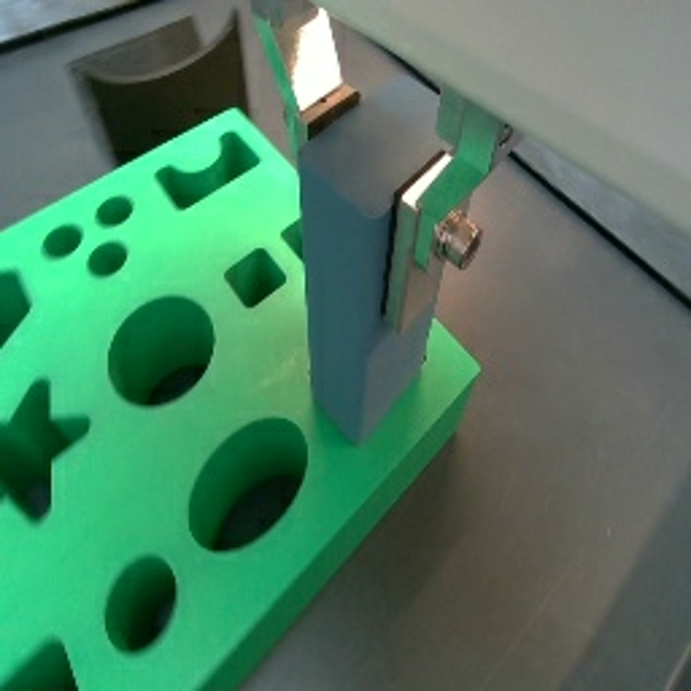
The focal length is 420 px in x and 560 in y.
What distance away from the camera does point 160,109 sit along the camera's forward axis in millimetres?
326

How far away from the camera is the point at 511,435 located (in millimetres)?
250

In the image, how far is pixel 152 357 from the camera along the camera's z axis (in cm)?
24.7

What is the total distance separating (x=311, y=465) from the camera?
0.612 ft

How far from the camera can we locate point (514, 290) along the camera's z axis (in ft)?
0.990

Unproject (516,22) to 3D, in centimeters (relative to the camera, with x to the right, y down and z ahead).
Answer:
(2.7, -3.7, 6.4)

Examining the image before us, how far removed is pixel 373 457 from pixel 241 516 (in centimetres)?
8.1

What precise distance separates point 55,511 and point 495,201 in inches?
13.07

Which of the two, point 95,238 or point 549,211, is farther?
point 549,211

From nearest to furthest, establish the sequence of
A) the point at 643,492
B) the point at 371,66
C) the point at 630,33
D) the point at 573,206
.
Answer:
the point at 630,33 < the point at 643,492 < the point at 573,206 < the point at 371,66

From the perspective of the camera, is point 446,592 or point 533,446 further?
point 533,446

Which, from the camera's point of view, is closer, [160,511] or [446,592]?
[160,511]

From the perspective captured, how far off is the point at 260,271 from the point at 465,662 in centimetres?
19.0

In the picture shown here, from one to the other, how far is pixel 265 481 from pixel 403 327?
12.8 cm

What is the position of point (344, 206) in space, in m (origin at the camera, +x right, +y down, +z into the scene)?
(0.002, -0.029, 0.116)

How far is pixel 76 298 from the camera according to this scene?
22.6 centimetres

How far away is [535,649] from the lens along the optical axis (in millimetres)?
200

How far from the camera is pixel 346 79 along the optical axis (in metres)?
0.423

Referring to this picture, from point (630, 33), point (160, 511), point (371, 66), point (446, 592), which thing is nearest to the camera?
point (630, 33)

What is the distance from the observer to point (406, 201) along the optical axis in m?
0.109

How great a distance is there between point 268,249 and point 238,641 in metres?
0.154

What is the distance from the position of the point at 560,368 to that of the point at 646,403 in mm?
53

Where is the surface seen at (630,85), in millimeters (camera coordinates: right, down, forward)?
(40, -27, 58)
